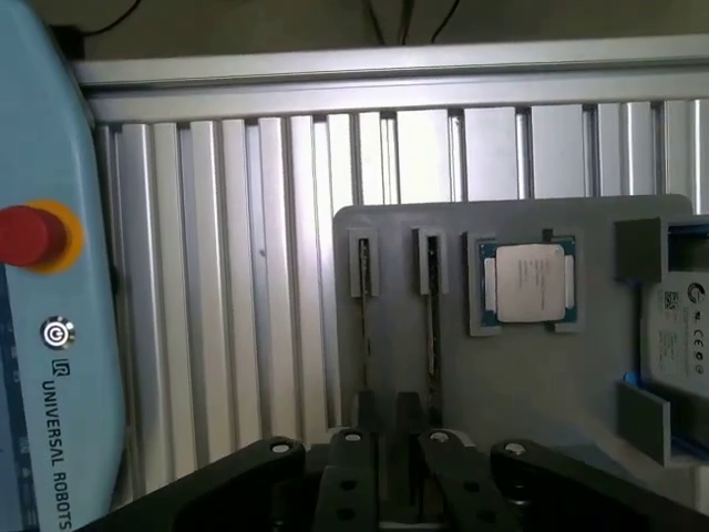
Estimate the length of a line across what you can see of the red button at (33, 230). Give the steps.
Physical size ≈ 2.7 cm
Opposite edges: (33, 207), (33, 265)
Size in the image = 265 - 207 = 58 px
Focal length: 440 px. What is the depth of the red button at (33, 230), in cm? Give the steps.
Distance = focal length × physical size / size in the image = 440 × 2.7 / 58 = 20.5 cm
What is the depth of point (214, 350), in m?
0.258
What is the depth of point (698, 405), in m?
0.207
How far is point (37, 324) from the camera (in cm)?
22.0
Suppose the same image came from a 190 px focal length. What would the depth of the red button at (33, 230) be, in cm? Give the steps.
Distance = focal length × physical size / size in the image = 190 × 2.7 / 58 = 8.8 cm
